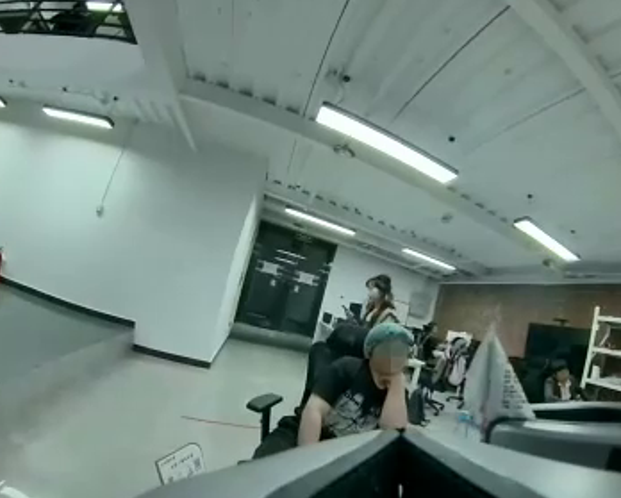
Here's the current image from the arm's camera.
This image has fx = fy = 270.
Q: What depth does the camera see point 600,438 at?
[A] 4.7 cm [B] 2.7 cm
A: A
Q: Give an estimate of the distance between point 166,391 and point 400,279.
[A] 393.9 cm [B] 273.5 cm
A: A
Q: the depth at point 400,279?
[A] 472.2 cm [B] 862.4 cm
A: A
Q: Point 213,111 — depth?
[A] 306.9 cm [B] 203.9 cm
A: A
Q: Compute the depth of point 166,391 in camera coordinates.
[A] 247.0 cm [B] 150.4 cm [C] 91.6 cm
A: A
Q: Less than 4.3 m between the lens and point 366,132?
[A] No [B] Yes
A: B
